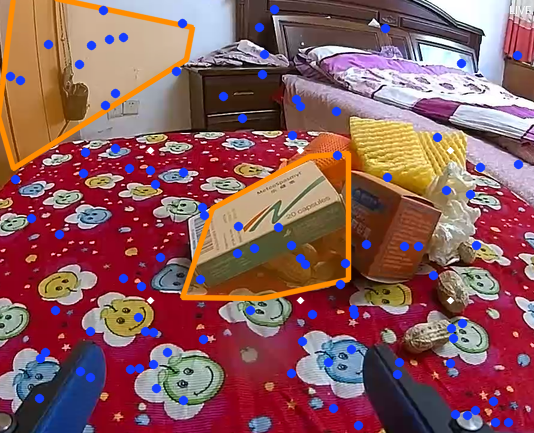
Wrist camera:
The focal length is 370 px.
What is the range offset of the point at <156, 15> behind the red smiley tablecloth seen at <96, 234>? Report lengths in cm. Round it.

About 145 cm.

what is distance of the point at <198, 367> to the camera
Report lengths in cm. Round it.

About 15 cm.

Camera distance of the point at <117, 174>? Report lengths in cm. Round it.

About 35 cm.

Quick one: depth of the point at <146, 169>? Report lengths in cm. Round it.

About 36 cm.

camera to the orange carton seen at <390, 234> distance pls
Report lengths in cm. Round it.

About 19 cm.

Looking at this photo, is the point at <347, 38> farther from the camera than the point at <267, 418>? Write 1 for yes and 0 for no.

1

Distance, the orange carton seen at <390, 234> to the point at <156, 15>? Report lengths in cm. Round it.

About 197 cm.

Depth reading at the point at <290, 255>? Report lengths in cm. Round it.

About 22 cm.

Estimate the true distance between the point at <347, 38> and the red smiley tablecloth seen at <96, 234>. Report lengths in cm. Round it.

About 216 cm.

